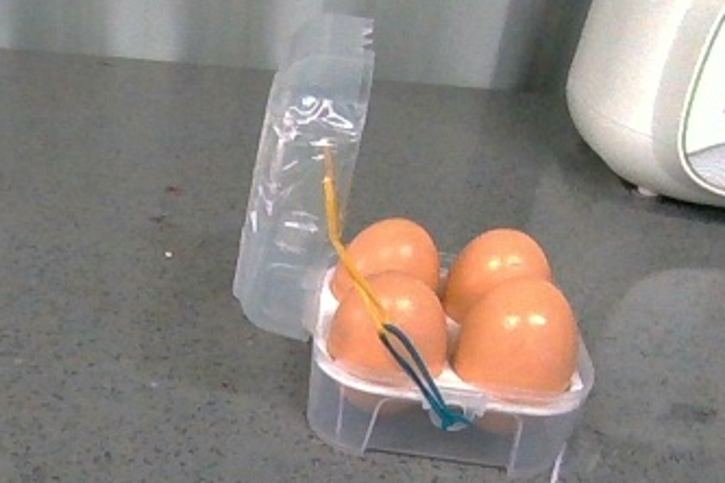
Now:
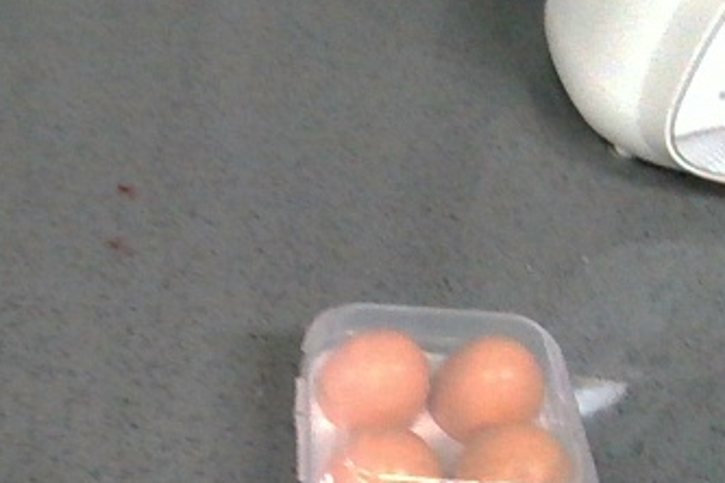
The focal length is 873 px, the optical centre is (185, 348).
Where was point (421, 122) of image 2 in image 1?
[452, 167]
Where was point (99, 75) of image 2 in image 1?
[160, 125]
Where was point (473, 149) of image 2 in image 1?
[501, 184]
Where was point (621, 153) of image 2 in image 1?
[644, 193]
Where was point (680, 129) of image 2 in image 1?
[692, 145]
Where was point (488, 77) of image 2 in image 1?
[518, 144]
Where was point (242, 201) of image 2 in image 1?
hidden
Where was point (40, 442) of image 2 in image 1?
[68, 333]
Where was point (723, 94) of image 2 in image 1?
out of view
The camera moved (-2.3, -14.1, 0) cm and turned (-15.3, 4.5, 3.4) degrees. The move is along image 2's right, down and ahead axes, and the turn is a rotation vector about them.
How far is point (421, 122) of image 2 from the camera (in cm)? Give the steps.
Same point in image 1: (452, 167)
Lens distortion: small
Without the rotation = (452, 167) rotated by (15.3, -4.5, -3.4) degrees = (382, -105)
Disparity in y = -105 - 122 = -227 px
Pixels from centre = -105 - 348 = -453 px
Depth = (focal length · move down - pixels from centre · move ahead) / disparity = (873 · (-14.1) - (-453) · 0) / (-227) = (-12309.3 - 0) / (-227) = -12309.3 / (-227) = 54.2 cm
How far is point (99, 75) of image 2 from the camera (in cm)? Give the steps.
Same point in image 1: (160, 125)
Lens distortion: small
Without the rotation = (160, 125) rotated by (15.3, -4.5, -3.4) degrees = (61, -147)
Disparity in y = -147 - 75 = -222 px
Pixels from centre = -147 - 348 = -495 px
Depth = (focal length · move down - pixels from centre · move ahead) / disparity = (873 · (-14.1) - (-495) · 0) / (-222) = (-12309.3 - 0) / (-222) = -12309.3 / (-222) = 55.4 cm
